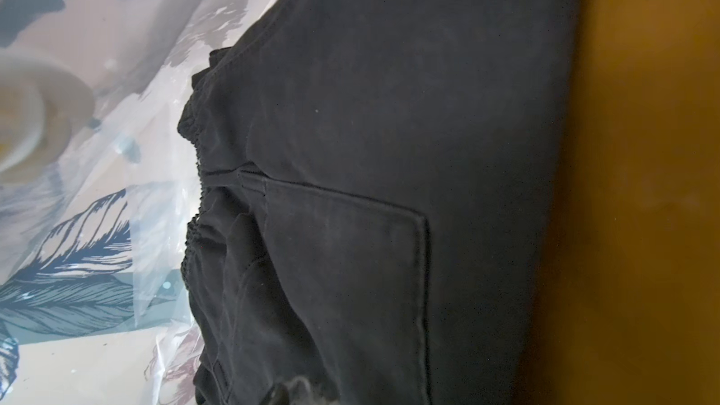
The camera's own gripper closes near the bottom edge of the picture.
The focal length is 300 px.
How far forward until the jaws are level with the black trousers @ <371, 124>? ~1.7 centimeters
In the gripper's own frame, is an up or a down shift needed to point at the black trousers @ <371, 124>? Up
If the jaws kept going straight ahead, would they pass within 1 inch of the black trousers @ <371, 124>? No
